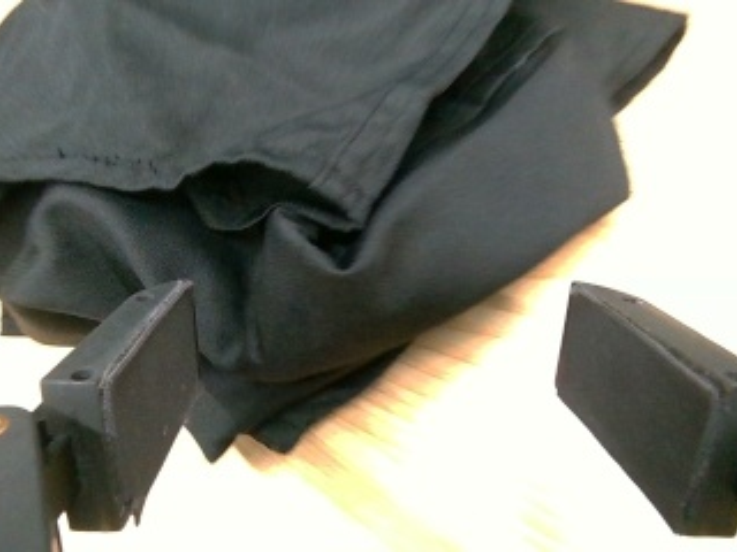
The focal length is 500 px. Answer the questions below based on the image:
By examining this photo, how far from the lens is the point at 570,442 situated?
4.80 inches

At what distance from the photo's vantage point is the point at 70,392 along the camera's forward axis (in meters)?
0.06

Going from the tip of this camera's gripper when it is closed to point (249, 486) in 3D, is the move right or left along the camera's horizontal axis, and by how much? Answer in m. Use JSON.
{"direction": "left", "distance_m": 0.030}

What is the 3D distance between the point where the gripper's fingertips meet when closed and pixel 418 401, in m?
0.03

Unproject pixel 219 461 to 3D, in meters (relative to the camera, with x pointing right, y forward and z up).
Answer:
(-0.038, 0.126, -0.048)

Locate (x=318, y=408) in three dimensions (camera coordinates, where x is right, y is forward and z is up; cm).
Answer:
(-1.3, 12.4, -3.3)

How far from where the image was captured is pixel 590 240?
15.3 cm

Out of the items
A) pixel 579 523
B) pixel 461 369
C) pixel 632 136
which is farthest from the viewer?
pixel 632 136

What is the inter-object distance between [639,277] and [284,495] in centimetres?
11.2

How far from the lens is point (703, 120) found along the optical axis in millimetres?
176

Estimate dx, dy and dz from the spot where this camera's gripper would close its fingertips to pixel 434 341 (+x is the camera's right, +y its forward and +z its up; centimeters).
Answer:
(1.7, 2.7, -1.0)

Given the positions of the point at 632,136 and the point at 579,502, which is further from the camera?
the point at 632,136

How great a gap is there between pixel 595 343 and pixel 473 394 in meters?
0.05

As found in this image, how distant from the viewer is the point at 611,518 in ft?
0.37

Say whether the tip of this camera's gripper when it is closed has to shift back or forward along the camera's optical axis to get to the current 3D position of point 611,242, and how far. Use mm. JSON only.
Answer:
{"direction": "forward", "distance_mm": 39}

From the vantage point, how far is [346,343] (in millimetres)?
112

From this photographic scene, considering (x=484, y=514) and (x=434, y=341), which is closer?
(x=484, y=514)

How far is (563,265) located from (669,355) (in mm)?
78

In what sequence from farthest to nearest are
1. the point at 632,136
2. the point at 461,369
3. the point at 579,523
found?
the point at 632,136, the point at 461,369, the point at 579,523

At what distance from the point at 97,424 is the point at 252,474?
71mm

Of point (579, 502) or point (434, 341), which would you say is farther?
point (434, 341)

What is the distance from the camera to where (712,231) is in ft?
0.49

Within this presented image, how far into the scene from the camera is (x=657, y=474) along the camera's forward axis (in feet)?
0.24

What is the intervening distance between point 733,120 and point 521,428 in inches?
5.19

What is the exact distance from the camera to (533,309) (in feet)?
0.47

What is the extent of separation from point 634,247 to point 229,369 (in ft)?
0.39

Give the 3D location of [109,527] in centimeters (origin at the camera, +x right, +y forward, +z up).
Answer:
(-3.4, 6.3, -3.4)
